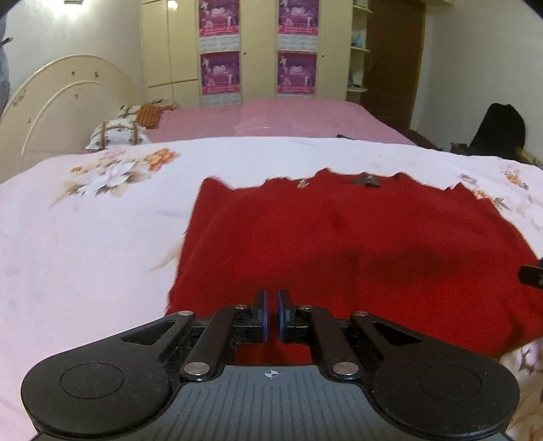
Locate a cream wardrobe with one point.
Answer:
(258,51)

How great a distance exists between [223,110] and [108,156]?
158.2cm

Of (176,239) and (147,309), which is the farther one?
(176,239)

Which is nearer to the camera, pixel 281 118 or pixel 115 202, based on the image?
pixel 115 202

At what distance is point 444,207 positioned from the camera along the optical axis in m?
0.26

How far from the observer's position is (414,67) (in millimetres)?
2373

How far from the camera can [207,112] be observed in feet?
5.78

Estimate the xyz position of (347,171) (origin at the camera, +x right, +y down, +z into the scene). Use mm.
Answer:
(120, -99, 380)

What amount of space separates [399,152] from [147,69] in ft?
8.62

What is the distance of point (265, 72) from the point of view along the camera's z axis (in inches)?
84.42

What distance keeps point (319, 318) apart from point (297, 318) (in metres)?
0.01

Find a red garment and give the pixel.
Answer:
(356, 244)

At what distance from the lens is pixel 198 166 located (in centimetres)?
38.6

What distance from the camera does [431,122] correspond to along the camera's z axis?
2.60m

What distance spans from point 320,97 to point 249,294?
267.8 cm

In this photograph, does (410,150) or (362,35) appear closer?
(410,150)

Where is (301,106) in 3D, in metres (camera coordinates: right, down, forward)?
(0.216, -0.892, 1.614)

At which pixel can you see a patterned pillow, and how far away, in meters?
(115, 134), 1.101 meters

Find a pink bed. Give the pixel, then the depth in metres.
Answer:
(272, 119), 1.352 metres

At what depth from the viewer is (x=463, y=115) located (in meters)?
2.00

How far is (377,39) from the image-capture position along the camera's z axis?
2173 mm
